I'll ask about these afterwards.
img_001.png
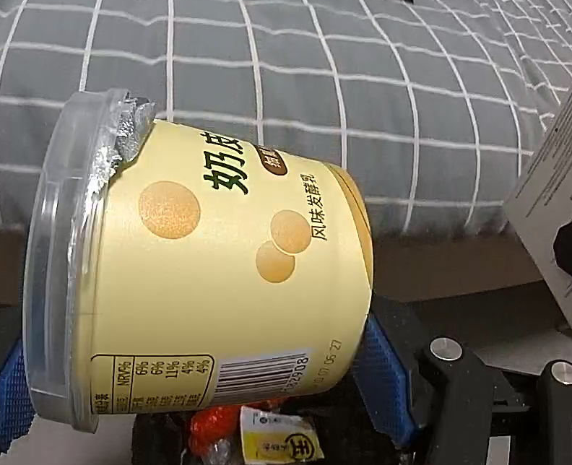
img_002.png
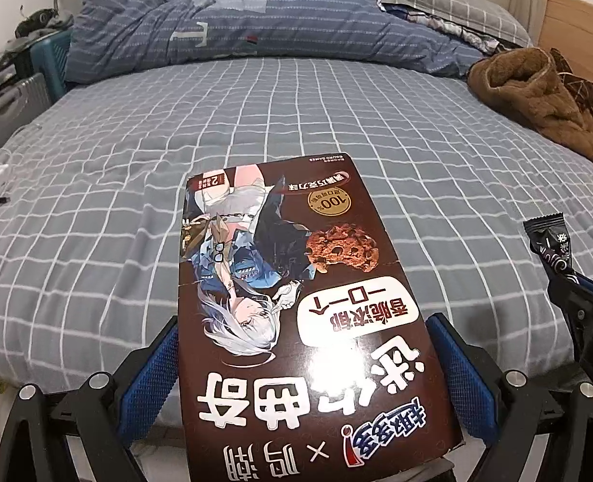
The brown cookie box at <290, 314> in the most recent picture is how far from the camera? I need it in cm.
10.0
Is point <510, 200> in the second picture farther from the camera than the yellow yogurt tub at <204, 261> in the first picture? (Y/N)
Y.
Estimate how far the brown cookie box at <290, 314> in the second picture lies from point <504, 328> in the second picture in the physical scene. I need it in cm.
21.8
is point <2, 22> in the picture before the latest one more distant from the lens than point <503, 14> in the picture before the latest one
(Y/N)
N.
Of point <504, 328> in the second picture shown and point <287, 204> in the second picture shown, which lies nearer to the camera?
point <287, 204> in the second picture shown
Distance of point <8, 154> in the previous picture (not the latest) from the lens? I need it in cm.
19.4
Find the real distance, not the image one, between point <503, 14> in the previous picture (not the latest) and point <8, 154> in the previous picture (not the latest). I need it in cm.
46.5
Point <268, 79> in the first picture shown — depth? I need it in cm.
23.9
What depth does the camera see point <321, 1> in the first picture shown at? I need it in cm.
29.2
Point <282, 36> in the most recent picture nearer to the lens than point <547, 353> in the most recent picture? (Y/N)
N.
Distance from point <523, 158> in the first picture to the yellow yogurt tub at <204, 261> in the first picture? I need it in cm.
29.1
